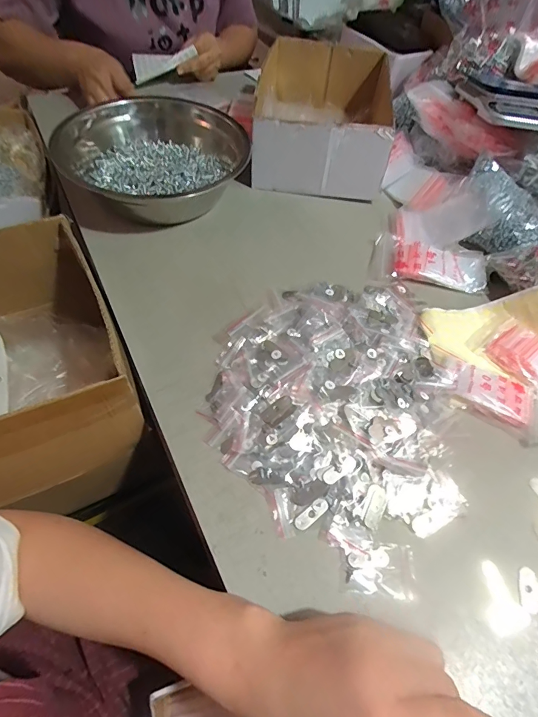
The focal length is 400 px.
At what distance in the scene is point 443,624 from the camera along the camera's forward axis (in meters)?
0.306

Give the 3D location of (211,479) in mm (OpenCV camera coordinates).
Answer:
(-50, 106, 353)

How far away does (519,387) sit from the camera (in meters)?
0.416

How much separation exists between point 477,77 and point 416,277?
0.381 m

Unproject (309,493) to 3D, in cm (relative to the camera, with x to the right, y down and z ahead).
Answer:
(3.5, 11.6, 34.9)

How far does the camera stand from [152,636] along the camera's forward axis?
27.0 centimetres

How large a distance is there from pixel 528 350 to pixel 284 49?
61.2cm

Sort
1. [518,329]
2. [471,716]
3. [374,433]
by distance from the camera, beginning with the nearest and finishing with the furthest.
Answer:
[471,716], [374,433], [518,329]

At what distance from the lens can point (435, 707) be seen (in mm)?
216

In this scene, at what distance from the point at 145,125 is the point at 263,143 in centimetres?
16.5

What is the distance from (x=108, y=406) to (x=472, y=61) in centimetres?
72.9

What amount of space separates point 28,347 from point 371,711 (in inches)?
22.34

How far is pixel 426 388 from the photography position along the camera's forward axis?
0.408 meters

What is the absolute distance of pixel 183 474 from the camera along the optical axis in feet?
1.162

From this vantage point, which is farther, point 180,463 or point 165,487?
point 165,487

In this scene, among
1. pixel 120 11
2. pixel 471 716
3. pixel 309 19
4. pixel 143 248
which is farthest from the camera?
pixel 309 19

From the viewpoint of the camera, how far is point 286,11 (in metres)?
1.004

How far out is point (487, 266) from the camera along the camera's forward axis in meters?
0.519

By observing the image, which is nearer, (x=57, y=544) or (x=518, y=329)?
(x=57, y=544)

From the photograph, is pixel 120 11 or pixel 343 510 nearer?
pixel 343 510

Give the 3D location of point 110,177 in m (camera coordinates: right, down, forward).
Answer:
(-0.219, -0.250, 0.559)

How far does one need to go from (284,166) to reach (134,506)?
1.805ft

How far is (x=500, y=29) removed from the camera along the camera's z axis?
1.995ft
